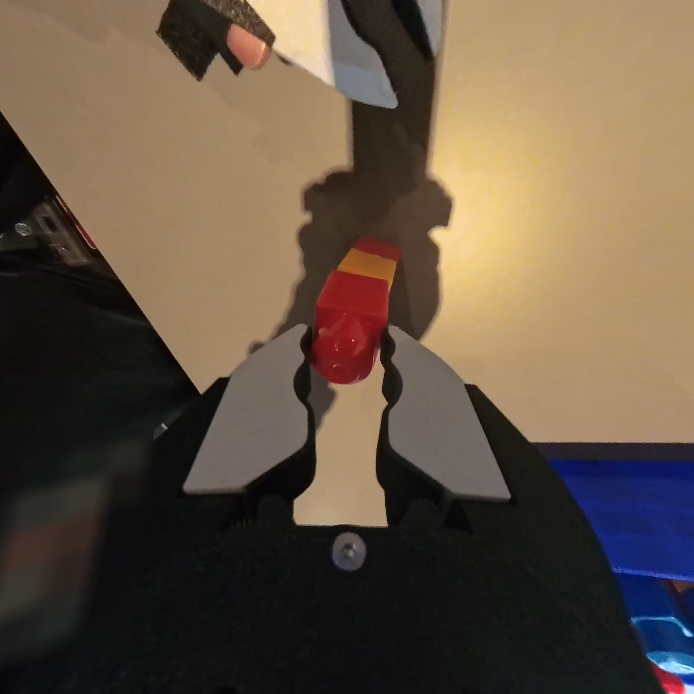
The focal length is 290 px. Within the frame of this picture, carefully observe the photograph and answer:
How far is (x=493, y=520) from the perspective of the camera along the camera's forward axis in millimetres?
56

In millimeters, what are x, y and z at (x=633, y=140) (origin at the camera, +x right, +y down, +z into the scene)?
(158, -114, 160)

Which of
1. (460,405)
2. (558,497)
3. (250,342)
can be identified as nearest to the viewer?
(558,497)

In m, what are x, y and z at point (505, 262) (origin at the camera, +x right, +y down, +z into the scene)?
(0.114, -0.060, 0.208)

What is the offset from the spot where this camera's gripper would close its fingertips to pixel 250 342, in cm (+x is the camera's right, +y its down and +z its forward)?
(-10.0, 0.6, 16.0)

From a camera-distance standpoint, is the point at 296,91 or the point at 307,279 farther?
the point at 307,279

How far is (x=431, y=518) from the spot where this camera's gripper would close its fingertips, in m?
0.099

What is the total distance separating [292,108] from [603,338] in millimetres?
275

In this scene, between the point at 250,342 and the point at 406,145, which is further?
the point at 250,342

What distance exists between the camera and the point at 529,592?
0.044 meters

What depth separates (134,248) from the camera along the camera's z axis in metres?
0.271

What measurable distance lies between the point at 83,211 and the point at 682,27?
1.356ft

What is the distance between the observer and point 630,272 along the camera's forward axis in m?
0.195

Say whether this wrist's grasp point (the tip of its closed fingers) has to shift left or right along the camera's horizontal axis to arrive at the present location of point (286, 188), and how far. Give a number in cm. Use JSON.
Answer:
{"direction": "left", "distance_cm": 4.4}

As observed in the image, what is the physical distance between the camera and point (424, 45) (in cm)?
12.3

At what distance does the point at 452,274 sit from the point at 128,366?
1.068 ft

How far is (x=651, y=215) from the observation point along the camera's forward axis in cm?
17.6

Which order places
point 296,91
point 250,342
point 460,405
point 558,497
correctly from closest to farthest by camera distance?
point 558,497, point 460,405, point 296,91, point 250,342

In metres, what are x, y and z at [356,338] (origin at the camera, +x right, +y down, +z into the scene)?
(0.004, -0.004, 0.115)

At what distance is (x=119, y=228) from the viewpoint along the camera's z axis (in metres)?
0.263

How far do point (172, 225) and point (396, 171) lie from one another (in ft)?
0.629

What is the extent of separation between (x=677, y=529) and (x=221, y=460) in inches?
13.14

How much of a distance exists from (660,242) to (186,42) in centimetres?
28.3

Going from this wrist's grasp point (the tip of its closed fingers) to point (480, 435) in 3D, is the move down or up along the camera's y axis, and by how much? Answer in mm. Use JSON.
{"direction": "down", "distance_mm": 33}

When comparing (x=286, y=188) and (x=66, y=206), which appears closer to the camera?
(x=286, y=188)

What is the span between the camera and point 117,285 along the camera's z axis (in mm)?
293

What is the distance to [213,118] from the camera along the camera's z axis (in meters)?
0.199
